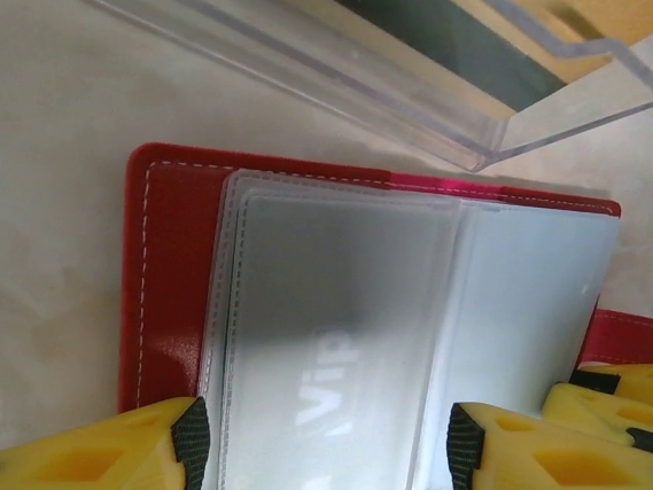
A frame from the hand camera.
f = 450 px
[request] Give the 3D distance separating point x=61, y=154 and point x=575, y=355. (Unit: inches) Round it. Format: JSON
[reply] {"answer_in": 7}
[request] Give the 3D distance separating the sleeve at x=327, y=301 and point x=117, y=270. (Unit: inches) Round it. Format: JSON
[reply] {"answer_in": 2}
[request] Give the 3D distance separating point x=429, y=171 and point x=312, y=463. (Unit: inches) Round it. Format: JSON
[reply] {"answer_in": 3}
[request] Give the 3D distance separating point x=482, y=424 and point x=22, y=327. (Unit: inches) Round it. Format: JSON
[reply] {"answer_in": 3}
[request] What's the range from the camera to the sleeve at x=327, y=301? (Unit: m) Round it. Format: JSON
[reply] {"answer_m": 0.10}
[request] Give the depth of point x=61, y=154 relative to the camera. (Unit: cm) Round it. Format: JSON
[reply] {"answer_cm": 8}
